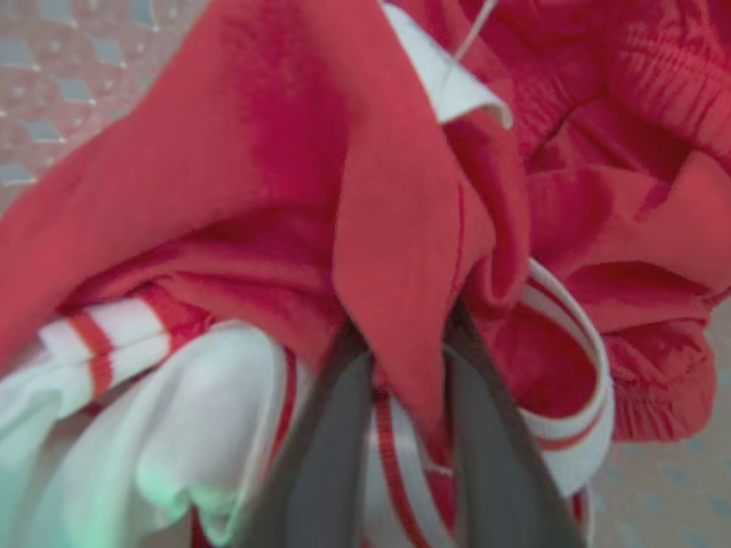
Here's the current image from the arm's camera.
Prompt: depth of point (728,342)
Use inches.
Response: 4.7 in

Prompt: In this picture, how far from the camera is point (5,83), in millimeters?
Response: 140 mm

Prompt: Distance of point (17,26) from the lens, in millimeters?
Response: 131 mm

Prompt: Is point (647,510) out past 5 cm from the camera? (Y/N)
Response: Y

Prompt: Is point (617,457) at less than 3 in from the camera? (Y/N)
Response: N

